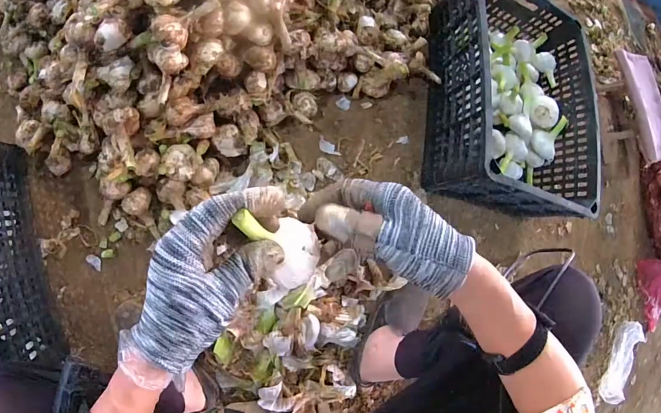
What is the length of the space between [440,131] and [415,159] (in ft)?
0.262

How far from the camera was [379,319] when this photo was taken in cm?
64.0

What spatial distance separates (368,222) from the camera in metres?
0.256

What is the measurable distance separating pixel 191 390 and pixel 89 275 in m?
0.293

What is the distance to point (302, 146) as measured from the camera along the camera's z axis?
66.4cm

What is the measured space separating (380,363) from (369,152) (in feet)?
1.269

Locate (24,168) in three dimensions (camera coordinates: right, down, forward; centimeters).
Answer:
(-57.0, -9.9, 51.0)

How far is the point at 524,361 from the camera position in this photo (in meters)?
0.267

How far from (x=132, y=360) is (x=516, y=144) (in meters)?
0.730

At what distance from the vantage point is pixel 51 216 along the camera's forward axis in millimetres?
546

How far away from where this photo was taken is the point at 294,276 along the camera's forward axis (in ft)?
0.863

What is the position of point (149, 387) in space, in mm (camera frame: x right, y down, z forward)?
(-121, 122, 202)

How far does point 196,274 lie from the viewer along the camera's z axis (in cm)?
21.6

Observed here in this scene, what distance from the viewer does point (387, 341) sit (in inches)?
22.95

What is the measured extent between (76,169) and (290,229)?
1.764 ft

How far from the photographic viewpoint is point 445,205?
0.722 meters

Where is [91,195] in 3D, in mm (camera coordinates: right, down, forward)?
(-435, -33, 565)

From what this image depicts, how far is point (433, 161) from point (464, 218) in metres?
0.148
